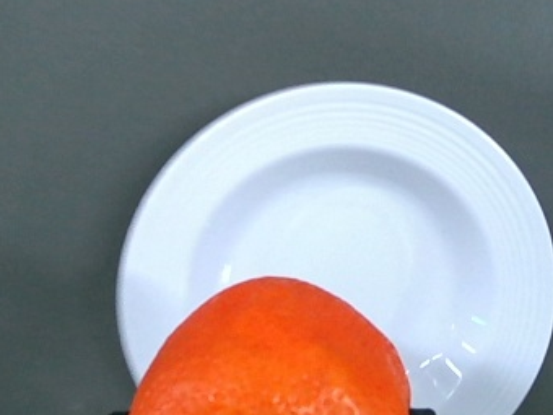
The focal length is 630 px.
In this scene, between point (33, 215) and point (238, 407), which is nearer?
point (238, 407)

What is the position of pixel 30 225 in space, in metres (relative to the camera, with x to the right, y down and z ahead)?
(-0.130, 0.010, 0.340)

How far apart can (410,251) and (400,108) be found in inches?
3.08

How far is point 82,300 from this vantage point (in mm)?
348

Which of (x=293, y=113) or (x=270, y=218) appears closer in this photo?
(x=293, y=113)

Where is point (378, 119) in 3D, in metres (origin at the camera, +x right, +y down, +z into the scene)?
(0.050, -0.042, 0.305)

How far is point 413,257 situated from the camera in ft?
1.094

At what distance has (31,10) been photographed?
0.321 meters

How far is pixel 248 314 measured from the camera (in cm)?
14.3

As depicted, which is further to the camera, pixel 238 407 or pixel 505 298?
pixel 505 298

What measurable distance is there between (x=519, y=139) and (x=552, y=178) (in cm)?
2.9

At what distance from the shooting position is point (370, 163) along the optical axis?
316 millimetres

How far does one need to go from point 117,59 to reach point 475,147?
0.185 meters

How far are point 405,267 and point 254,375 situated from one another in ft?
0.721

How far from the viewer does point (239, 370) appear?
0.129 meters

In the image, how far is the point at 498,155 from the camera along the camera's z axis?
308 mm

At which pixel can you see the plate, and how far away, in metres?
(439, 238), 0.328 metres

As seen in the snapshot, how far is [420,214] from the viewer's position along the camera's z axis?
326 mm
